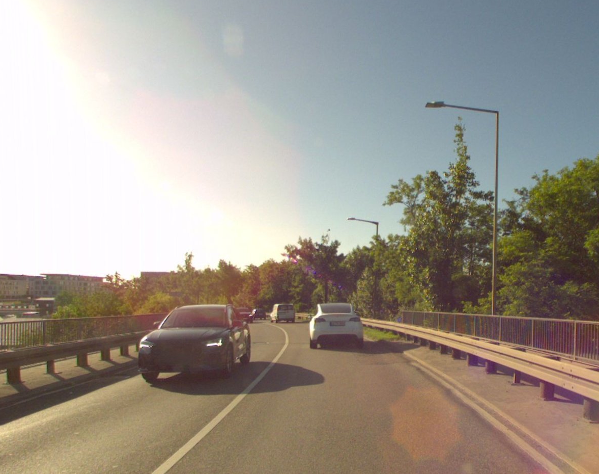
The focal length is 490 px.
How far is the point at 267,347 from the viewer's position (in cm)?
1857

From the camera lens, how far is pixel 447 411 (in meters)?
6.31

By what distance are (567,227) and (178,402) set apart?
20.9 metres

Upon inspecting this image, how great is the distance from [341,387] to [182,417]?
2.97 metres

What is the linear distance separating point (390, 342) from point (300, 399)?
10836 mm

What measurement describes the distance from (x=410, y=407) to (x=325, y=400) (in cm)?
138

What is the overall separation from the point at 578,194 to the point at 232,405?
16.1 metres

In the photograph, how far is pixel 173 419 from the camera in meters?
6.70

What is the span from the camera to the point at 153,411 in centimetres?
729

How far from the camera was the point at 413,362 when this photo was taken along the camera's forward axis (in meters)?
11.8

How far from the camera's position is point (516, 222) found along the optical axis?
78.0ft

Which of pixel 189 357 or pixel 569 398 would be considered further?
pixel 189 357

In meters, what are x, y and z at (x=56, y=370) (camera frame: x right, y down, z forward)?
(-5.40, 3.02, 11.58)

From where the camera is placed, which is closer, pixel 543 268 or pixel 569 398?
pixel 569 398

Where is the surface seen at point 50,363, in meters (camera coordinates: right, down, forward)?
(-5.37, 2.77, 11.27)

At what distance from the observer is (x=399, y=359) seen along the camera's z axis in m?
12.6

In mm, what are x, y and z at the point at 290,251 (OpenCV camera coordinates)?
(-614, 1443, 46540)

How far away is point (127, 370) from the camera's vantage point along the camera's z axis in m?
12.5

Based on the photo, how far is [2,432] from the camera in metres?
6.44

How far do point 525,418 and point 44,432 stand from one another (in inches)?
233

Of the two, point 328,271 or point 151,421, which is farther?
point 328,271

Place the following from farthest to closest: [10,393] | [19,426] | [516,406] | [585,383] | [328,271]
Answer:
[328,271]
[10,393]
[19,426]
[516,406]
[585,383]

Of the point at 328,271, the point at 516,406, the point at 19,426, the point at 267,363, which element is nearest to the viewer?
the point at 516,406
